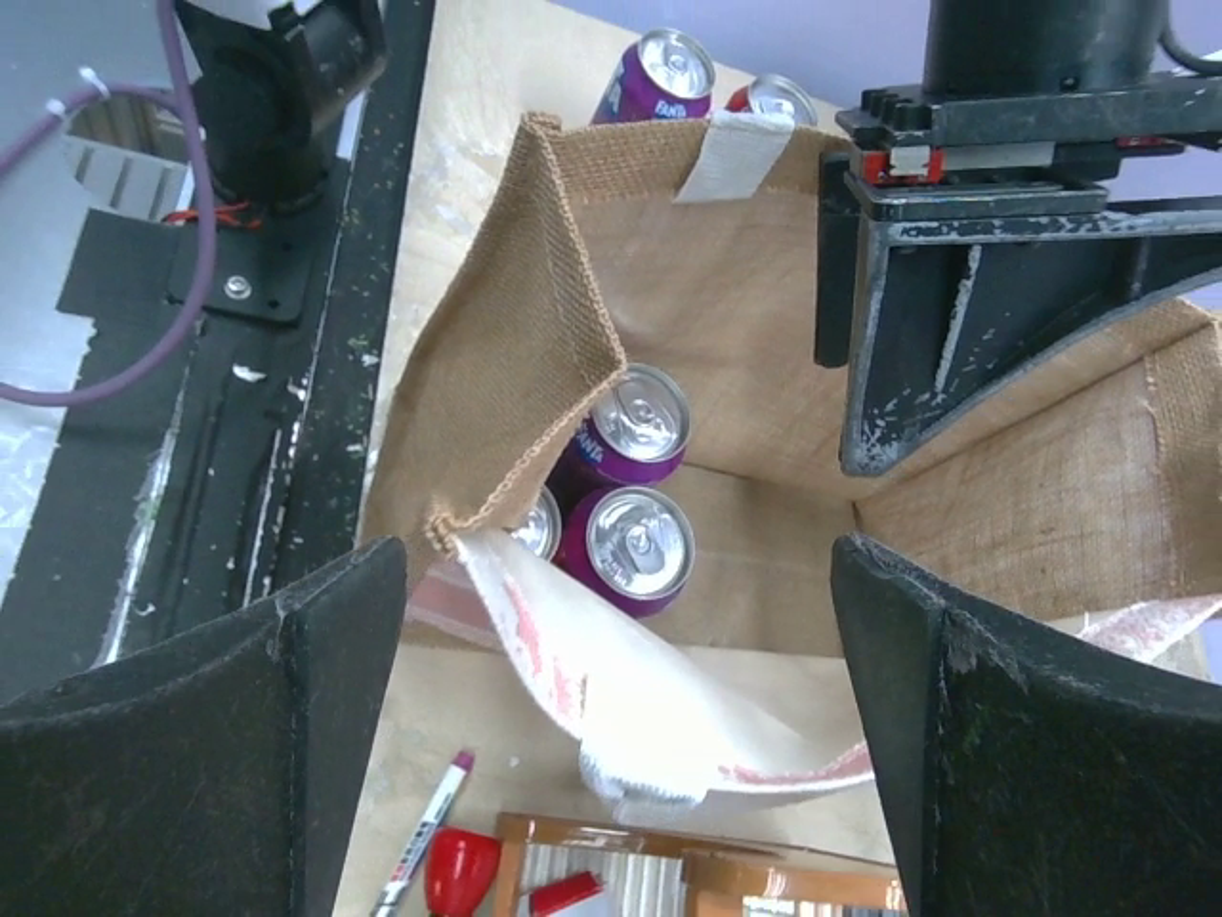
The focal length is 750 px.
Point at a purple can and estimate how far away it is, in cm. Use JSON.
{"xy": [663, 75], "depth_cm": 46.0}
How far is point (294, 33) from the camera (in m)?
0.325
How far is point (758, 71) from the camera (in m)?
0.704
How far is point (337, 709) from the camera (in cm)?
11.3
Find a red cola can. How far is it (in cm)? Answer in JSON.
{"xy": [770, 94], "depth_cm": 49.1}
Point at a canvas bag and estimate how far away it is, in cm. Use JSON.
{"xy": [1066, 501], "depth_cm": 36.3}
